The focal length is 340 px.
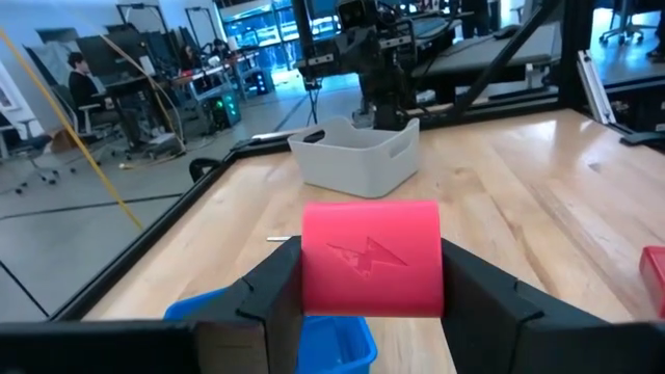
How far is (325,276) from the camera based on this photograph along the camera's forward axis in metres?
0.091

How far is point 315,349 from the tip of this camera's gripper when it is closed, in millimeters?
211

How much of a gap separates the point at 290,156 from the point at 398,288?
68.7 cm

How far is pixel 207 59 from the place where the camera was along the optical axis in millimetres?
4584

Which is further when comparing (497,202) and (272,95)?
(272,95)

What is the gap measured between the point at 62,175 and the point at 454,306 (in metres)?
5.489

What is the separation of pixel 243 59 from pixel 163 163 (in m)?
1.899

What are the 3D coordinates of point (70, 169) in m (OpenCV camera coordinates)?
(-3.493, -0.276, 4.385)

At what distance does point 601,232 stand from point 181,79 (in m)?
4.667

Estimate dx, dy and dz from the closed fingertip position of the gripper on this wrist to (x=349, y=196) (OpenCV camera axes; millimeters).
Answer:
(13, -10, 421)

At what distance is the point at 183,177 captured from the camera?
332.6 centimetres

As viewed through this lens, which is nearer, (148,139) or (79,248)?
(79,248)

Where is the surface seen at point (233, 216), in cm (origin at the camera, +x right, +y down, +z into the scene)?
(-16.6, 4.2, 54.7)

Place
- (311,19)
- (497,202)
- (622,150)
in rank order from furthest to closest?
(311,19), (622,150), (497,202)

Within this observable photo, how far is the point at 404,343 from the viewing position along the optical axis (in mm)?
280

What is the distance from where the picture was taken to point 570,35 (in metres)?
0.623

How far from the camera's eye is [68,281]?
2.027 metres

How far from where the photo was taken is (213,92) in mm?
4523

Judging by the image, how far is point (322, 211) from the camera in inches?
3.83

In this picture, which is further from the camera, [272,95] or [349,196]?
[272,95]

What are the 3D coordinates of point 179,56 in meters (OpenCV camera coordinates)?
(-2.057, -1.770, 4.404)

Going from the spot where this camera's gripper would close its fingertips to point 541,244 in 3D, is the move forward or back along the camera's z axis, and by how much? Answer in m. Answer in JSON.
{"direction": "forward", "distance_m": 0.241}

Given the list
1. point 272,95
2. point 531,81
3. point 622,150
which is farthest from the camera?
point 272,95

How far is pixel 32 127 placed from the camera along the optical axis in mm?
4389

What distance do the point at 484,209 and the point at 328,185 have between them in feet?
0.790

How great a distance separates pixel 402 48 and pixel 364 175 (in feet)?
0.726

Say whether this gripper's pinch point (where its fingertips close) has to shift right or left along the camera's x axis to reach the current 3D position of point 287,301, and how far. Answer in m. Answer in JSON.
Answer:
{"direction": "left", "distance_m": 0.021}
